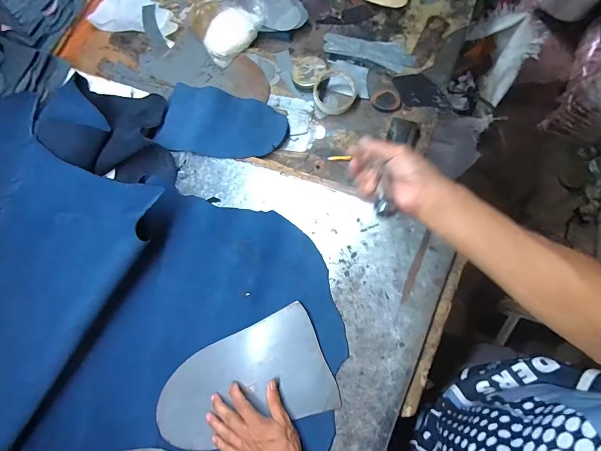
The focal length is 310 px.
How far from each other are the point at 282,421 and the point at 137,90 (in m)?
0.722

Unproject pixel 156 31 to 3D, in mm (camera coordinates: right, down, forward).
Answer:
(-358, -481, 777)

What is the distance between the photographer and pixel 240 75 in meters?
0.706

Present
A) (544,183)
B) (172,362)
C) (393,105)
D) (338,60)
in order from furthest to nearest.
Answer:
1. (544,183)
2. (338,60)
3. (393,105)
4. (172,362)

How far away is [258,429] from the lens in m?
0.466

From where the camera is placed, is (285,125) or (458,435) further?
(285,125)

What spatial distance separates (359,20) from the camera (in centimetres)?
73.1

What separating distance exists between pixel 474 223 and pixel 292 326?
0.319 meters

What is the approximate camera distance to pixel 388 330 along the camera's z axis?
49.8 cm

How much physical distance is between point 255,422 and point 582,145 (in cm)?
164.9

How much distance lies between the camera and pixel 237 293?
0.574 meters

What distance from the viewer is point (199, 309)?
1.888 feet

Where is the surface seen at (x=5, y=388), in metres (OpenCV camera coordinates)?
(-0.556, 0.308, 0.592)

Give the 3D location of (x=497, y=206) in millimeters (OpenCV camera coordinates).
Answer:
(938, -93, 1492)

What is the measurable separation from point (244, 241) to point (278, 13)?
51.8 cm

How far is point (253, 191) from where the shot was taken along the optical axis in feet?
2.001

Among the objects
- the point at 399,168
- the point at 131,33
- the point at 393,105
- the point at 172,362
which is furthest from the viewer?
the point at 131,33

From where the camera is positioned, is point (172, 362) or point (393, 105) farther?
point (393, 105)

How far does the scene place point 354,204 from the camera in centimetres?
55.8

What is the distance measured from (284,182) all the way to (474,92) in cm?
63.9

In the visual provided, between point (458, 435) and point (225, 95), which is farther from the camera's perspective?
point (225, 95)

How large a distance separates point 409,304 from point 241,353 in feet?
0.952

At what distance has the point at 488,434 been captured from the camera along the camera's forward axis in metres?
0.295
